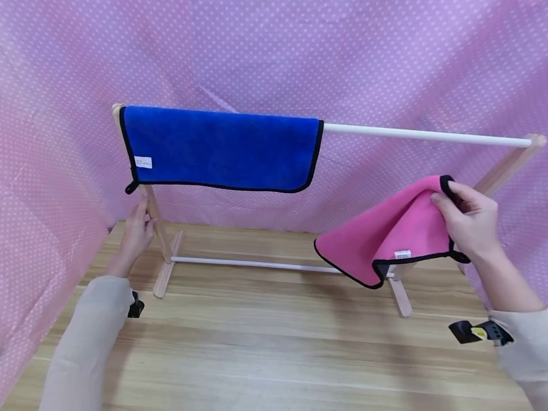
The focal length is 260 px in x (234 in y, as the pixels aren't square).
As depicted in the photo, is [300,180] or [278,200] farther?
[278,200]

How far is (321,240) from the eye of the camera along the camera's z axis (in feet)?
1.852

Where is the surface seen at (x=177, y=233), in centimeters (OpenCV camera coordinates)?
(-28.2, 9.1, 75.2)

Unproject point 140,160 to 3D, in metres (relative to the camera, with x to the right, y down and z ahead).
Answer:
(-0.214, -0.080, 0.408)

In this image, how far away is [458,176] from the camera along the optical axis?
65.1cm

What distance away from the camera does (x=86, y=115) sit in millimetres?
513

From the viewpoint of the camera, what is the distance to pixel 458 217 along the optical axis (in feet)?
1.177

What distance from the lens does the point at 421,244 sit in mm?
401

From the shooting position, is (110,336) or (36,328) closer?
(110,336)

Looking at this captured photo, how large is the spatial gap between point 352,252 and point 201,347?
0.378m

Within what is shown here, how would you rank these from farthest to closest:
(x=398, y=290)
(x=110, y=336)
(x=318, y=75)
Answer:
1. (x=398, y=290)
2. (x=318, y=75)
3. (x=110, y=336)

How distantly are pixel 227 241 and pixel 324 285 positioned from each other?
287 mm

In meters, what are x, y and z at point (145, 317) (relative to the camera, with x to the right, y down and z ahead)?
(-0.289, 0.282, 0.573)

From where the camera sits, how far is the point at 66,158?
0.565 metres

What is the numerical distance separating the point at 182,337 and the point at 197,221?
1.152 feet

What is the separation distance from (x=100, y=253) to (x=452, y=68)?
2.843ft

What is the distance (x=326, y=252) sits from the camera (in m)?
0.561

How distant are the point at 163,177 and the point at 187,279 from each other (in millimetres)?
340

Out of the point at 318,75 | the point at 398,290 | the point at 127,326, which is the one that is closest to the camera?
the point at 318,75

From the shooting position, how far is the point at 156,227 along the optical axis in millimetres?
559

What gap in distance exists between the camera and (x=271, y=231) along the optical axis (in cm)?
82.1

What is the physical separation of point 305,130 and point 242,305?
46.3 centimetres

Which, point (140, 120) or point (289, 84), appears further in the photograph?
point (289, 84)
